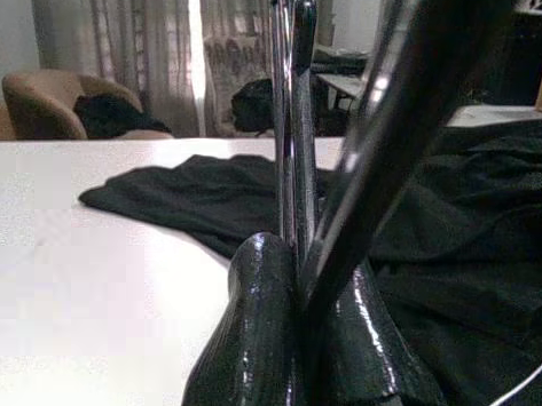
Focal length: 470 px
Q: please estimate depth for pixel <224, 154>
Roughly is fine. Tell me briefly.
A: I'd estimate 27 inches.
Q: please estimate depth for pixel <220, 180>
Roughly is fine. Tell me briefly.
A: I'd estimate 21 inches.
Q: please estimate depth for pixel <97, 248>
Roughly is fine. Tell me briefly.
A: I'd estimate 15 inches.
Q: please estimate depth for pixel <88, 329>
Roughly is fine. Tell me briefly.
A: I'd estimate 11 inches.
